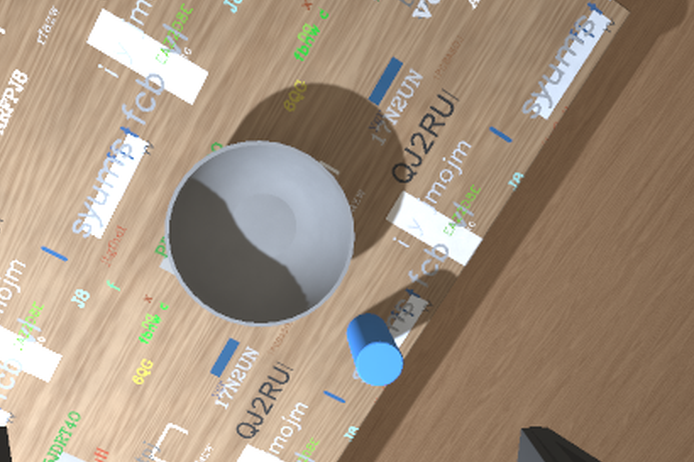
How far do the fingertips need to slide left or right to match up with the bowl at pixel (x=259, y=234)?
4cm to the left
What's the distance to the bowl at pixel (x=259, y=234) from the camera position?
44cm
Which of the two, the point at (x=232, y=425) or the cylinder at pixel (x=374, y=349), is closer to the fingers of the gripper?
the cylinder at pixel (x=374, y=349)
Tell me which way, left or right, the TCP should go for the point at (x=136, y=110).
left
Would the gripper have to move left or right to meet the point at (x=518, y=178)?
right
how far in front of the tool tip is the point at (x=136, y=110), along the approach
34cm
